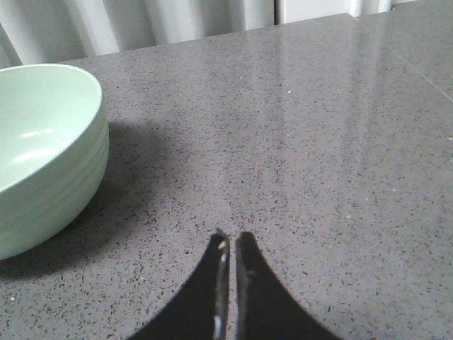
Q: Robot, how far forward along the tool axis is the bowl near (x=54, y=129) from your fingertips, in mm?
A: 250 millimeters
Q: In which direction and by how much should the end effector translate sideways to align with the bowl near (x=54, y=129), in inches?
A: Left: 6.9 inches
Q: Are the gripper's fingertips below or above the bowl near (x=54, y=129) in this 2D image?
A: Below
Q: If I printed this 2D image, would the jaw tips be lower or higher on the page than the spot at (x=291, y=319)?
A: Higher
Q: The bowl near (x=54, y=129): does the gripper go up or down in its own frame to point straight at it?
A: Down
